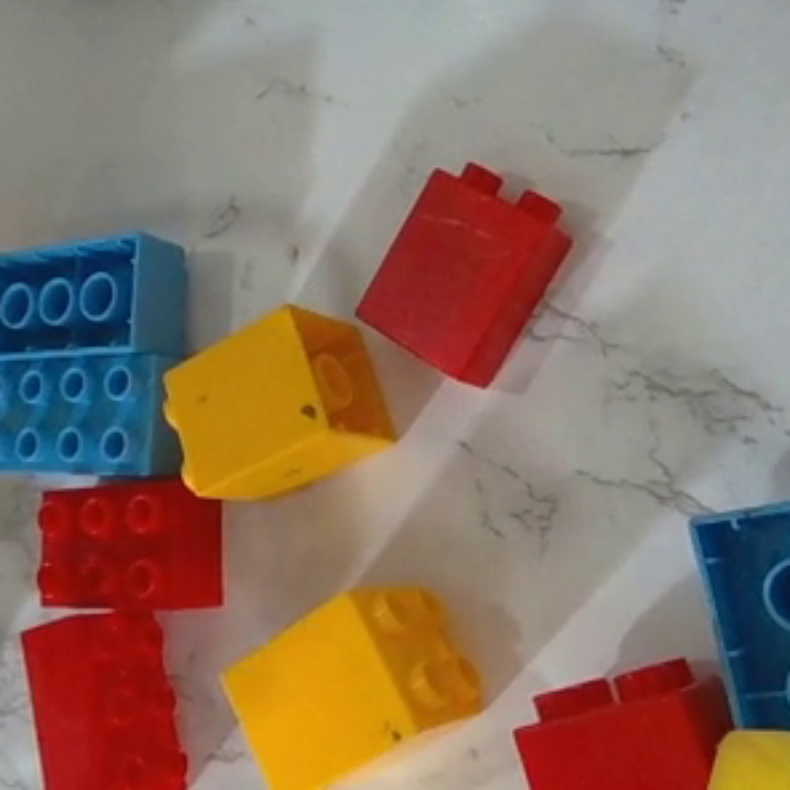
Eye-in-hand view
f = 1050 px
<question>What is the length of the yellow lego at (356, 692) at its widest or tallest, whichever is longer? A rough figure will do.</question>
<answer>I'd put the yellow lego at (356, 692) at 5 cm.</answer>
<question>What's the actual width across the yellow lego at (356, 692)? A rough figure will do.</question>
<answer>Just about 3 cm.</answer>
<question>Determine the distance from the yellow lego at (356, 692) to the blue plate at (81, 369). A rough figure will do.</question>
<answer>Approximately 12 cm.</answer>
